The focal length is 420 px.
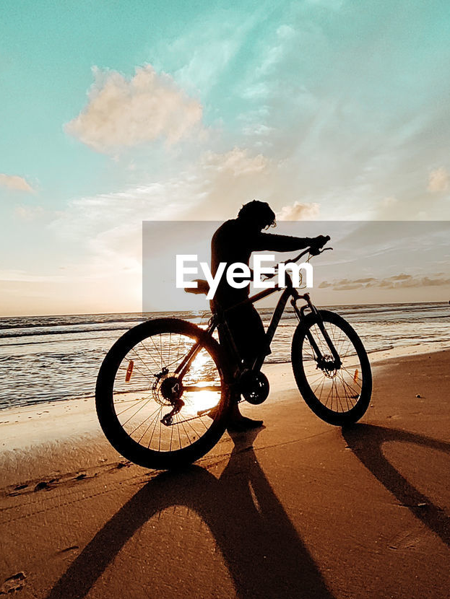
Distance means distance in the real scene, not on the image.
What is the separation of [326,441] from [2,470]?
240 centimetres

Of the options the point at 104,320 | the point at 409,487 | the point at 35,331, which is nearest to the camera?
the point at 409,487

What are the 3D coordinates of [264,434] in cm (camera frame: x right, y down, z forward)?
(36, 119, 377)

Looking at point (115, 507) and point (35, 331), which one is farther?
point (35, 331)

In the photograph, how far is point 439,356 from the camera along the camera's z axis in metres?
7.89

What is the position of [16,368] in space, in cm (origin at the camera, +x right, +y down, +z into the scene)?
(-415, 138, 878)

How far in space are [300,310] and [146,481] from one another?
2062mm

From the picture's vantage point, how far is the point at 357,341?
4028mm

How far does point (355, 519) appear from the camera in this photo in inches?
83.0

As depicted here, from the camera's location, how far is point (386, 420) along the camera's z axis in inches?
153

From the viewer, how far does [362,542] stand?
6.26 ft

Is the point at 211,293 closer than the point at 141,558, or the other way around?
the point at 141,558

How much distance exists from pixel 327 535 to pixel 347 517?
0.64 ft

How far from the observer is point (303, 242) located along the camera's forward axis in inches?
158

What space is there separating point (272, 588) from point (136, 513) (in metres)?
0.96

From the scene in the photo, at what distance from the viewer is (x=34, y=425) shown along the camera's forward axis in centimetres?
440

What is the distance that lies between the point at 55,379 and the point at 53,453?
165 inches

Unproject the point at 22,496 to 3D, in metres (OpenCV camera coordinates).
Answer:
(-1.22, 1.19, 2.71)

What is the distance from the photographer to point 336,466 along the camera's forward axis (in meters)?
2.83

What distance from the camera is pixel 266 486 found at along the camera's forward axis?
8.57 feet

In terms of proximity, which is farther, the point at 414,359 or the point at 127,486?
the point at 414,359

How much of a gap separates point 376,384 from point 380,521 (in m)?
3.86

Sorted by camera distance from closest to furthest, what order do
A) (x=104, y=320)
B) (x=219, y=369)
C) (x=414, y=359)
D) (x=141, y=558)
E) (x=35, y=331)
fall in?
1. (x=141, y=558)
2. (x=219, y=369)
3. (x=414, y=359)
4. (x=35, y=331)
5. (x=104, y=320)
